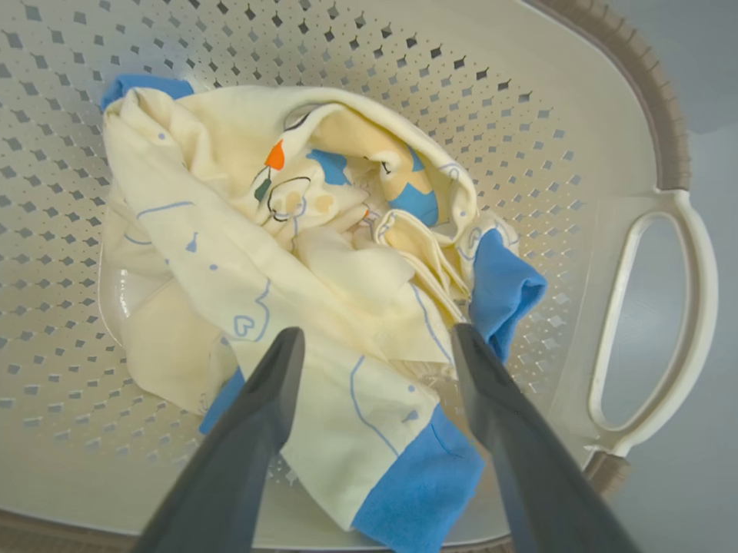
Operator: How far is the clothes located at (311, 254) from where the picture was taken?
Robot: Close to 16.1cm.
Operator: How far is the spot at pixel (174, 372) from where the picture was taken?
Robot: Close to 20.0cm.
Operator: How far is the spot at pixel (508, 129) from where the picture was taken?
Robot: Close to 20.3cm.
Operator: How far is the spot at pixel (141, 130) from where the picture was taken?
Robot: Close to 16.2cm.
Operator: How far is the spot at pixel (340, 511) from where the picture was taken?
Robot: Close to 14.3cm.
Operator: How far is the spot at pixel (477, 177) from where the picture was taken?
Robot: Close to 22.8cm.
